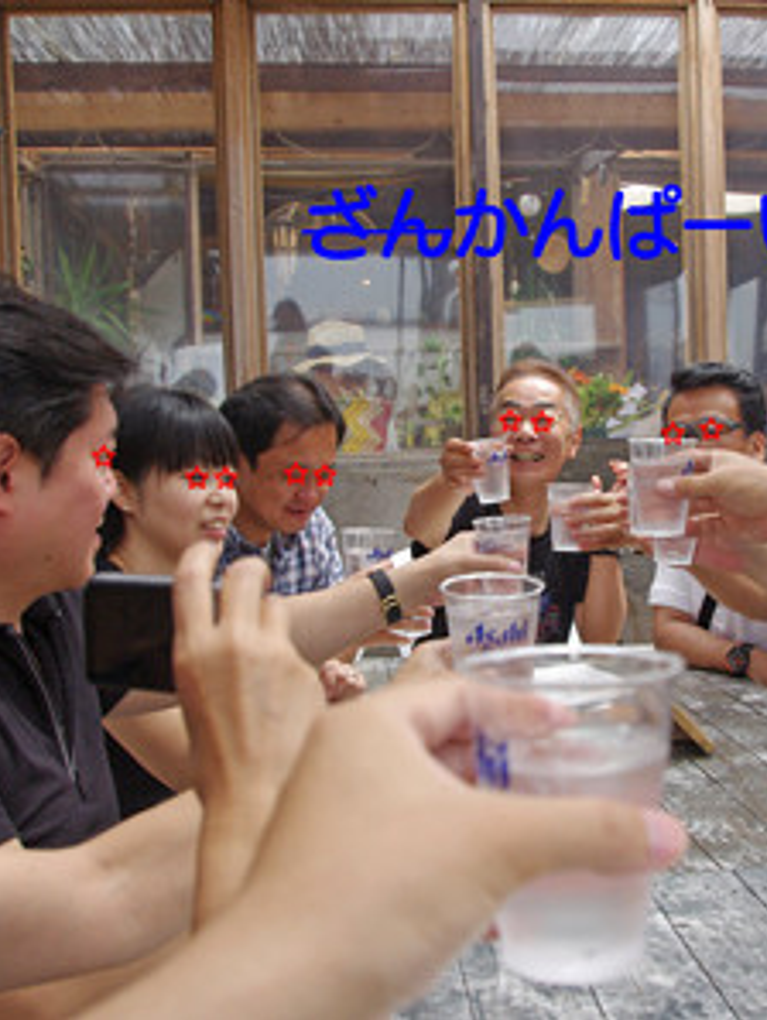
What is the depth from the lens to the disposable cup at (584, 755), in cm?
42.7
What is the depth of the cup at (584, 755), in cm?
42.7
